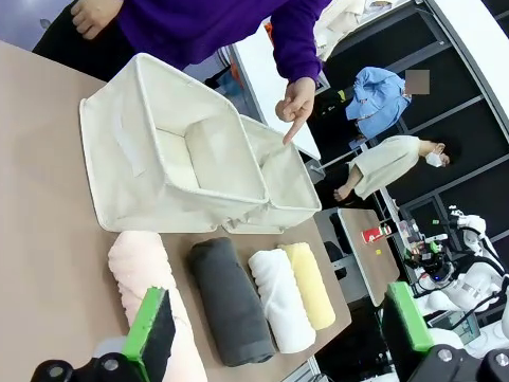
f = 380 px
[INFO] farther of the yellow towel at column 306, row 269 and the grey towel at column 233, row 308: yellow towel
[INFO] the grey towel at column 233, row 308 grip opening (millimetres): 86
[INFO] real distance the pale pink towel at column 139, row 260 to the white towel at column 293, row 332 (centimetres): 37.7
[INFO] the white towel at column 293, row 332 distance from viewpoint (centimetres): 69.7
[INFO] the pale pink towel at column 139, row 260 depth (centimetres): 43.9
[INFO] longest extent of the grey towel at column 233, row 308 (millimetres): 199
